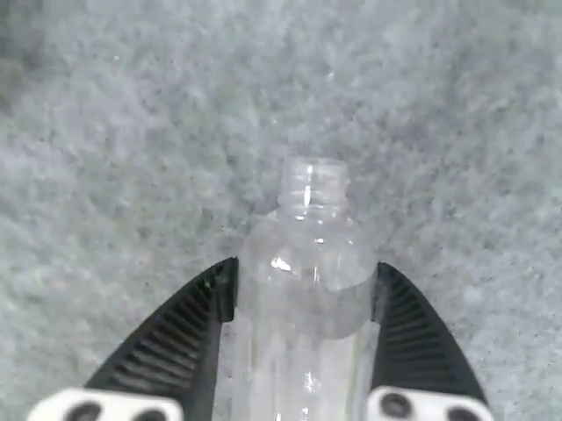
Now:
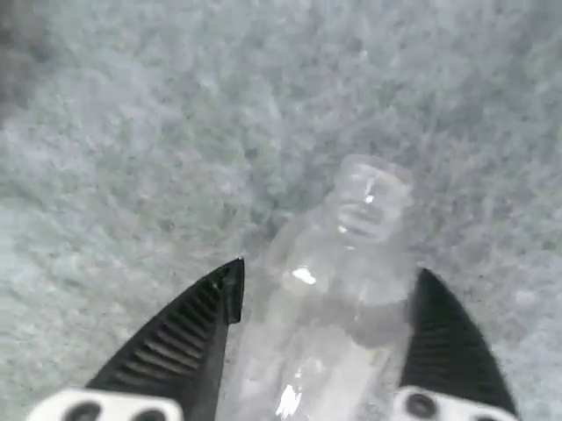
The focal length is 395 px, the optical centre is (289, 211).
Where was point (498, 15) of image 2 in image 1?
[434, 50]
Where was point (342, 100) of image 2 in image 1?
[313, 114]
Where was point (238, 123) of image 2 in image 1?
[220, 132]
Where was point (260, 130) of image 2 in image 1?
[240, 139]
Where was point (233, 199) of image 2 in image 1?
[212, 204]
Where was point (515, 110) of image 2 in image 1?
[452, 126]
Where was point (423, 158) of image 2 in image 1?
[382, 166]
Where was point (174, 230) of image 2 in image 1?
[150, 237]
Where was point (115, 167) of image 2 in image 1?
[96, 174]
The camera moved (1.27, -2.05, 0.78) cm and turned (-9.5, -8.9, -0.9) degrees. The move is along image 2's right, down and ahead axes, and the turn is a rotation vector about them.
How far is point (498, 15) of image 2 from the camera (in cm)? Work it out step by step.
Match in image 1: (434, 50)
Lens distortion: small
Without the rotation = (434, 50) rotated by (9.5, 8.9, 0.9) degrees = (530, -47)
Shift in y = -47 − 15 = -62 px
Pixels from centre = -47 − 211 = -258 px
Depth = (focal length × move down − pixels from centre × move ahead) / shift = (395 × (-2.05) − (-258) × 0.78) / (-62) = (-809.75 − (-201.24)) / (-62) = -608.51 / (-62) = 9.8 cm
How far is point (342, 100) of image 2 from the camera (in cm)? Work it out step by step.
Match in image 1: (313, 114)
Lens distortion: small
Without the rotation = (313, 114) rotated by (9.5, 8.9, 0.9) degrees = (381, 39)
Shift in y = 39 − 100 = -61 px
Pixels from centre = 39 − 211 = -172 px
Depth = (focal length × move down − pixels from centre × move ahead) / shift = (395 × (-2.05) − (-172) × 0.78) / (-61) = (-809.75 − (-134.16)) / (-61) = -675.59 / (-61) = 11.1 cm
